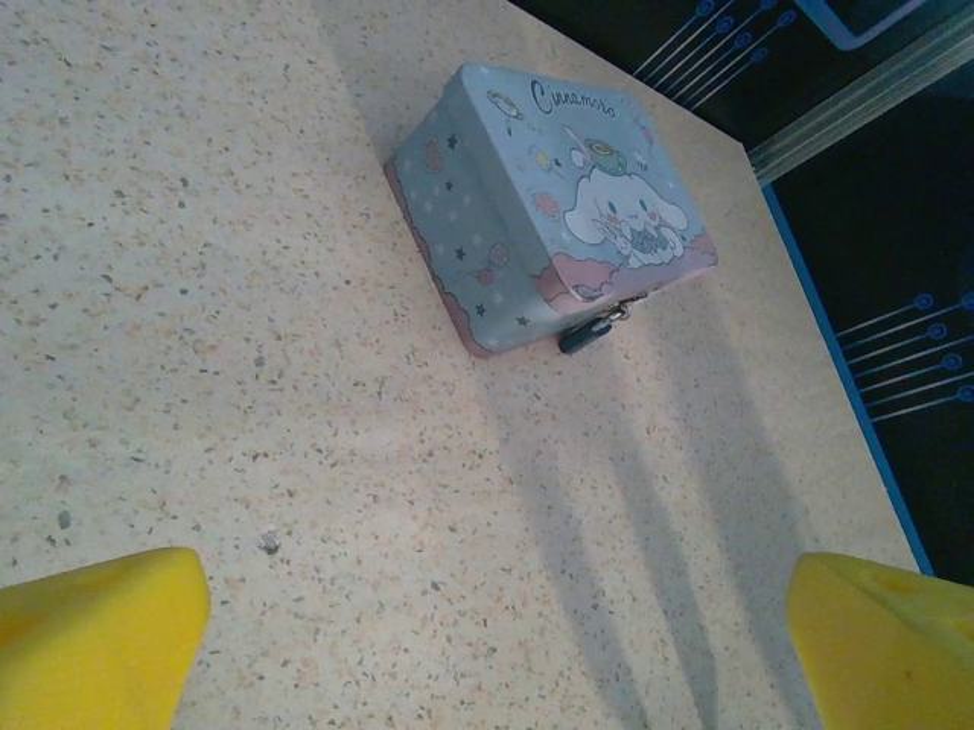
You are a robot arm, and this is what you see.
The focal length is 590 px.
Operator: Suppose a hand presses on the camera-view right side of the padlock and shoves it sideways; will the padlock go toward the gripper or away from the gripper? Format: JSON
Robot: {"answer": "toward the gripper"}
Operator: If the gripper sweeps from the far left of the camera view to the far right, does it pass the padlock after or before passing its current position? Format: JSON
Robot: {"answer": "after"}
